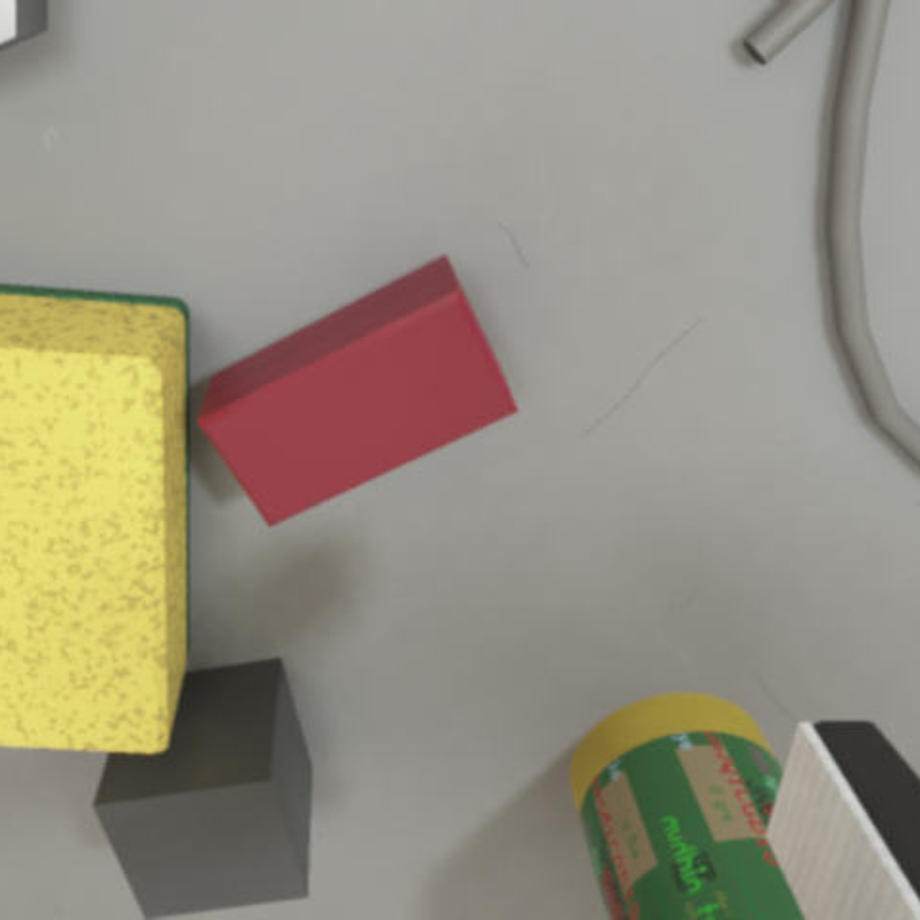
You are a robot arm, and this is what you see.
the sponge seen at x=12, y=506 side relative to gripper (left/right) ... Left.
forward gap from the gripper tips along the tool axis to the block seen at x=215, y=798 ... 7.3 cm.
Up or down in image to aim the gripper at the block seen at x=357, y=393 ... Up.
